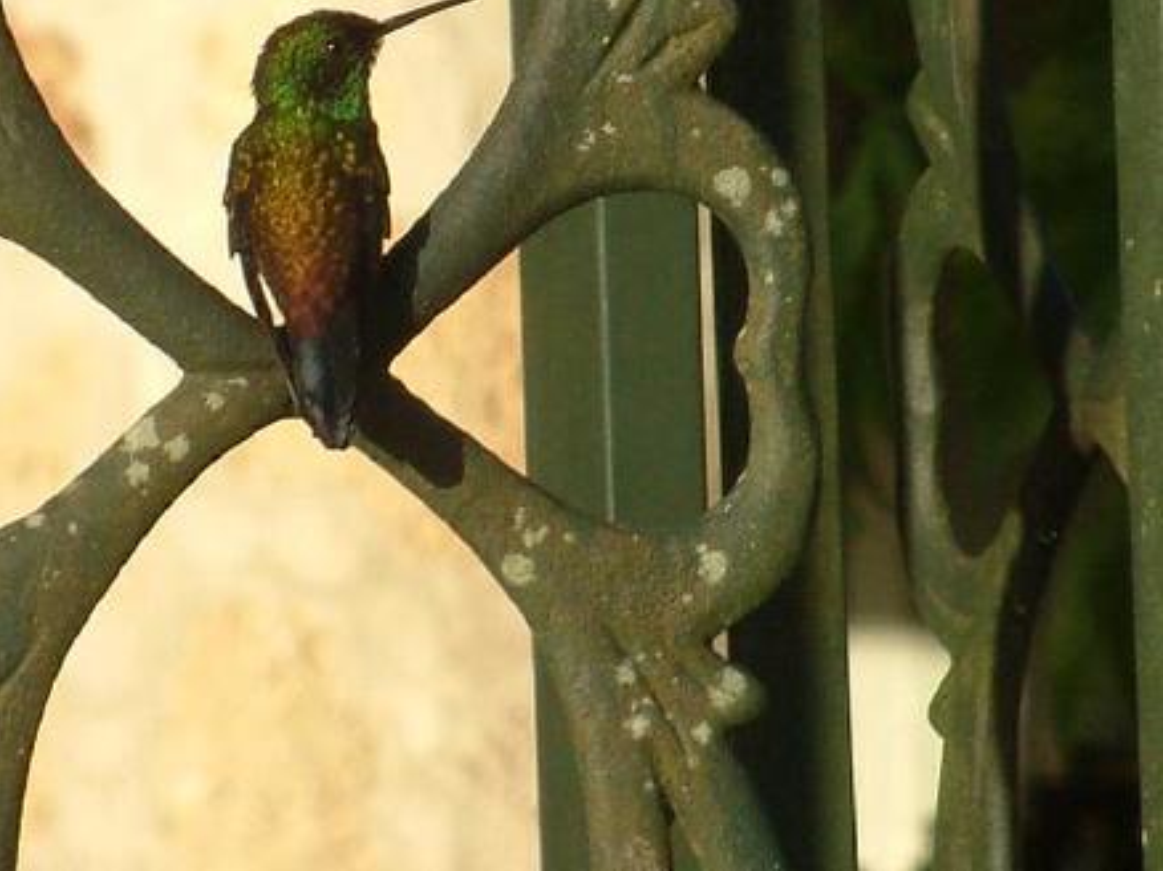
Input: Jaw opening for the hummingbird, in cm? A rough figure will do. Answer in a sentence.
Output: The span of the hummingbird from edge to edge is 3 cm.
